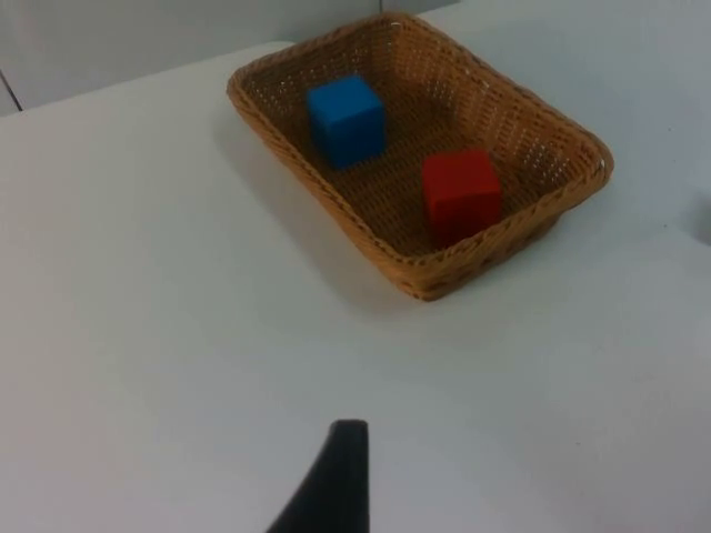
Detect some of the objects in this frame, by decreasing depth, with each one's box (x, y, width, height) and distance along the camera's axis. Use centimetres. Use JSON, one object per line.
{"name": "brown wicker basket", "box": [228, 13, 385, 287], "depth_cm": 62.2}
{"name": "blue cube", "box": [307, 76, 78, 94], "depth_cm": 55.0}
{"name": "red cube", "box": [422, 149, 80, 99], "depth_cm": 48.0}

